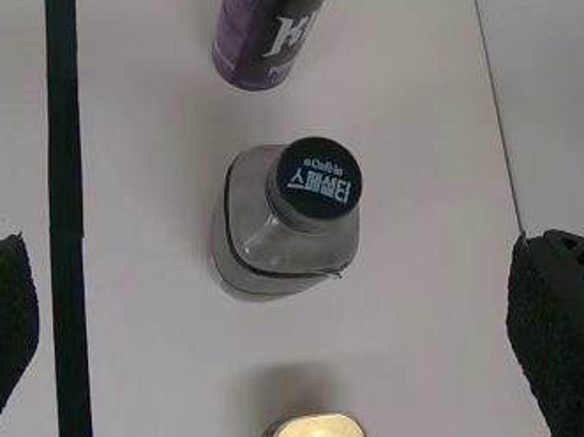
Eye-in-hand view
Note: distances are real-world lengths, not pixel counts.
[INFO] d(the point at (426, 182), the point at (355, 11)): 6 in.
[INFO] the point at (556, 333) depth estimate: 4 in.
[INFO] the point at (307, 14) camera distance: 15 in.
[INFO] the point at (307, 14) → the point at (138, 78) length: 5 in.
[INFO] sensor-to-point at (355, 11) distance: 20 in.
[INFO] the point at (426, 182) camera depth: 19 in.
